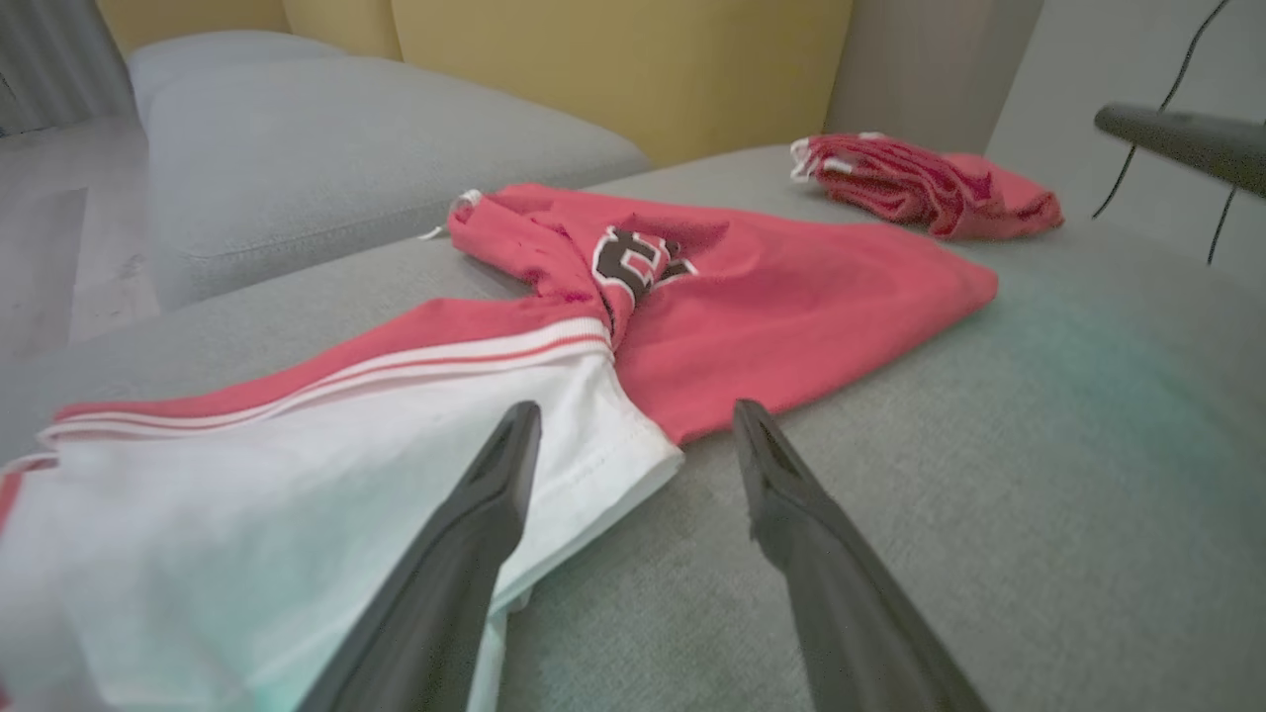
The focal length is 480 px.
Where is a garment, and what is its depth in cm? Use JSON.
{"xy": [951, 191], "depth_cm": 30.8}
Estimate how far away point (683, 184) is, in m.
0.405
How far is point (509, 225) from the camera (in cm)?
24.7
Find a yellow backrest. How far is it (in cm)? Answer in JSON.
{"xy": [700, 75], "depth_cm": 62.7}
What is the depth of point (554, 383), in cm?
15.7
